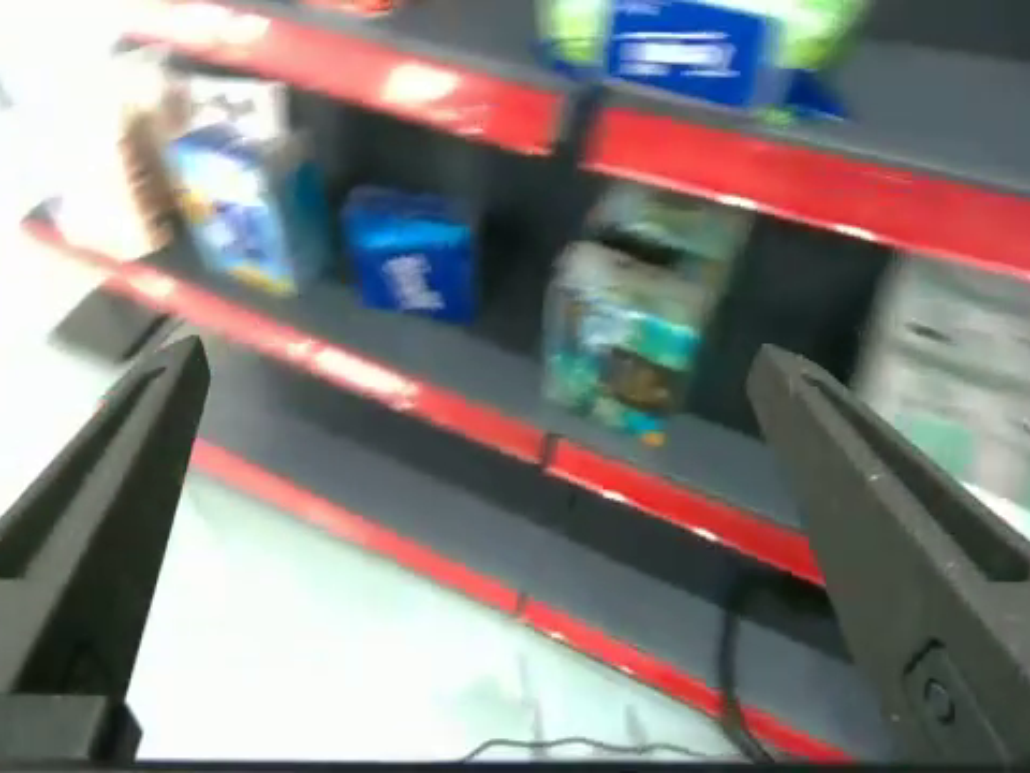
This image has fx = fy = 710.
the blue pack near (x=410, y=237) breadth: 15.6 centimetres
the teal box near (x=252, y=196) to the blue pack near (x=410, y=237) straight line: 18.8 centimetres
